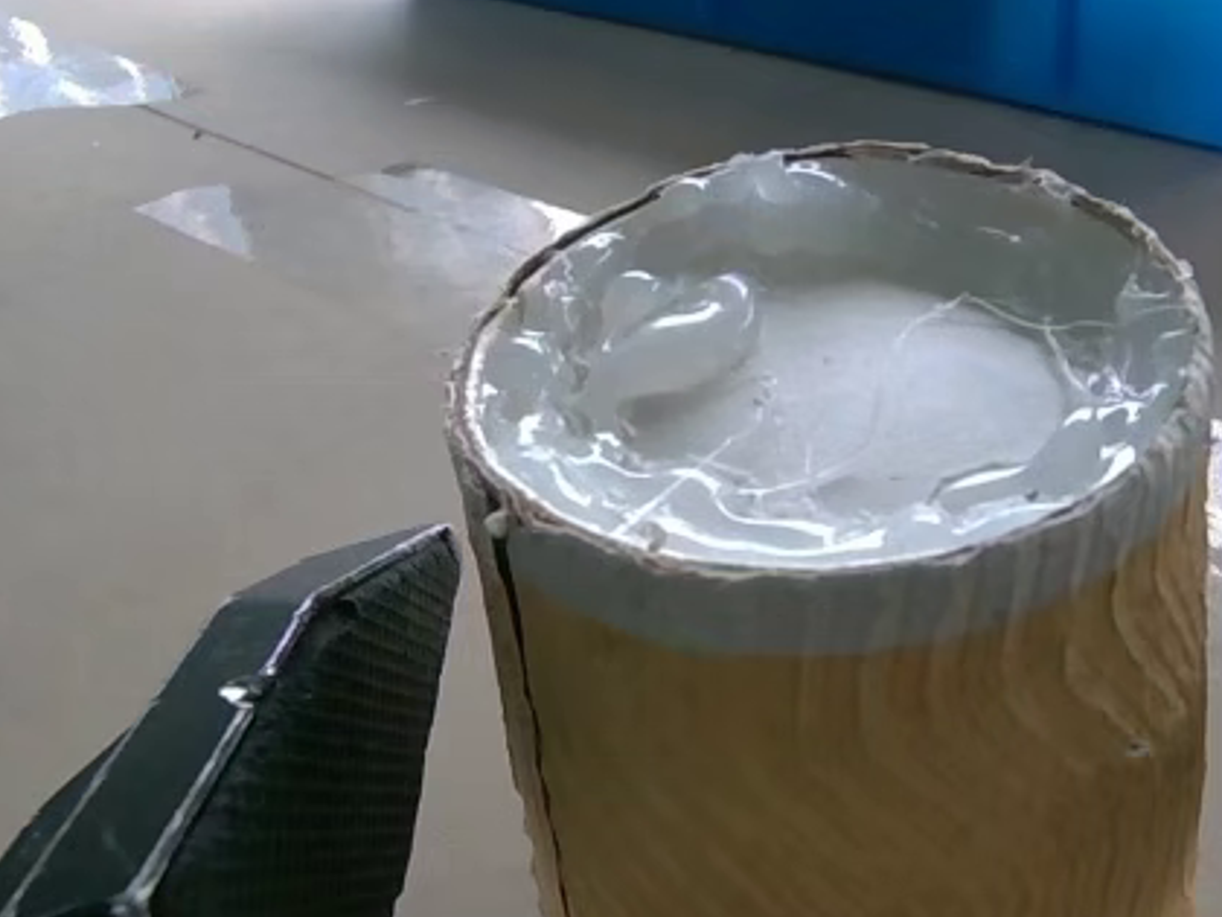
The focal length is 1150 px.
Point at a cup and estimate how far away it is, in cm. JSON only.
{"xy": [851, 691], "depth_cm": 7.1}
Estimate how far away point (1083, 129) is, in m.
0.29
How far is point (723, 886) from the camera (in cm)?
8.0
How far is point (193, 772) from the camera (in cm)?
6.2
